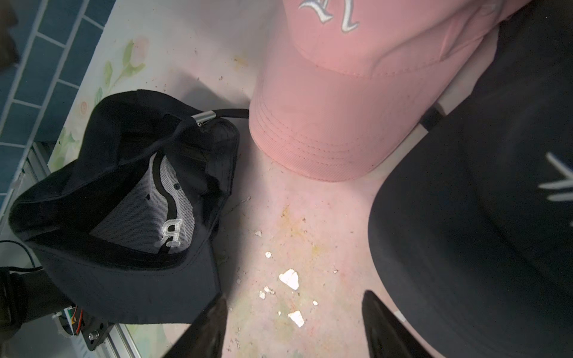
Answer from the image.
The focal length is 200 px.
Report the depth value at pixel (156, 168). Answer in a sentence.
The depth of pixel (156, 168) is 25.4 centimetres.
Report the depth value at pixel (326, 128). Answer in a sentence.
The depth of pixel (326, 128) is 16.2 centimetres.
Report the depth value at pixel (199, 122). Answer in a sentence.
The depth of pixel (199, 122) is 18.4 centimetres.
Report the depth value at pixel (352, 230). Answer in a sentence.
The depth of pixel (352, 230) is 18.4 centimetres.
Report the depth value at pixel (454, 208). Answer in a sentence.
The depth of pixel (454, 208) is 14.2 centimetres.
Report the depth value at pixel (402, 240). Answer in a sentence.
The depth of pixel (402, 240) is 15.5 centimetres.
